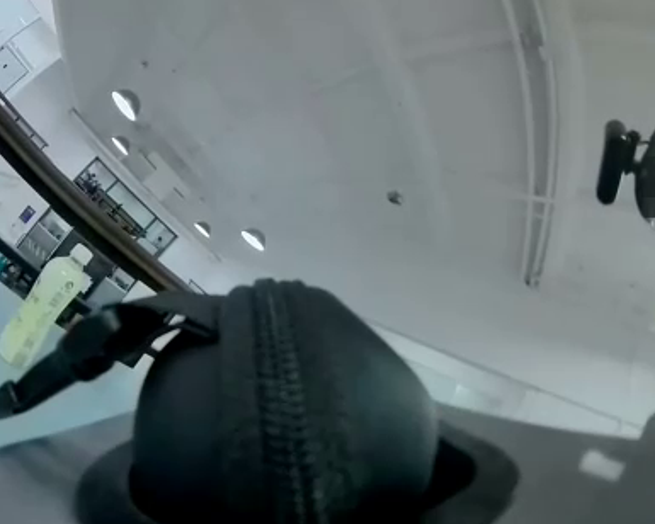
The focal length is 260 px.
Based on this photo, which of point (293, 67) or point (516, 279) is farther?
point (516, 279)

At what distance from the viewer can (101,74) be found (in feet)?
10.633

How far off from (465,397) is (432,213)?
3578 mm

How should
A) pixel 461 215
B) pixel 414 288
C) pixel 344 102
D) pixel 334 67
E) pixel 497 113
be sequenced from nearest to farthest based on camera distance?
pixel 497 113, pixel 334 67, pixel 344 102, pixel 461 215, pixel 414 288

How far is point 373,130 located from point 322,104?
29.43 inches

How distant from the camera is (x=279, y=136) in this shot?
12.427 feet

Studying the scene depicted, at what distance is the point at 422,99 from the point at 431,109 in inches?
5.51

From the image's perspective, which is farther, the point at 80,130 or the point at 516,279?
the point at 80,130

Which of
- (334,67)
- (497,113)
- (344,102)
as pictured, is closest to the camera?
(497,113)

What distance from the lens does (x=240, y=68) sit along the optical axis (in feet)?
9.652

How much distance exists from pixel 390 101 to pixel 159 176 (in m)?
5.477

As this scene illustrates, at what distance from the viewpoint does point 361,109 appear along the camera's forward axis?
2865mm

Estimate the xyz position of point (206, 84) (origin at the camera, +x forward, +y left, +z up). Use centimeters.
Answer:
(328.9, 181.7, 281.3)

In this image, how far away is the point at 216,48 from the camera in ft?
8.922

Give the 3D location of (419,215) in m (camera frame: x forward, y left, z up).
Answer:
(3.814, -1.400, 0.713)

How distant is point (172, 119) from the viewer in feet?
13.678

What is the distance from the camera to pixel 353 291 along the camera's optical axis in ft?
14.930

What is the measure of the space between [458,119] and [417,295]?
2.566 metres

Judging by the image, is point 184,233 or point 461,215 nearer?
point 461,215

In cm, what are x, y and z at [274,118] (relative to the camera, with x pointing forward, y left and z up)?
(352.3, 75.6, 217.4)

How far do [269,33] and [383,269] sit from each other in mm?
3871

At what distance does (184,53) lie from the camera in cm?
285.4

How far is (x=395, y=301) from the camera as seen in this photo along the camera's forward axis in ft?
13.453
